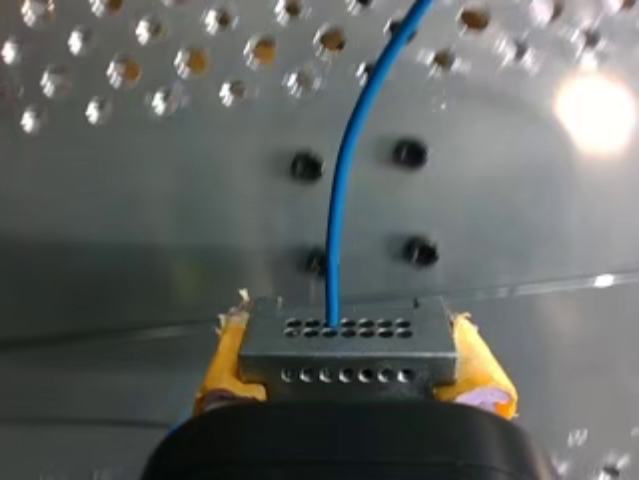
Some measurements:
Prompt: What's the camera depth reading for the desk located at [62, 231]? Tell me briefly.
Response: Its depth is about 0.189 m.

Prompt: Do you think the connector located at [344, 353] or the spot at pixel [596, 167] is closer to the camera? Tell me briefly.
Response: It's the connector located at [344, 353].

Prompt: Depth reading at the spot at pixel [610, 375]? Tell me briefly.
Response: The camera is 0.188 m from the spot at pixel [610, 375].

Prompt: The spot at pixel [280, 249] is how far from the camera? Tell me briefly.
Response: 0.186 m or so.

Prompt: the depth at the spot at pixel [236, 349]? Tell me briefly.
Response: Close to 0.130 m.

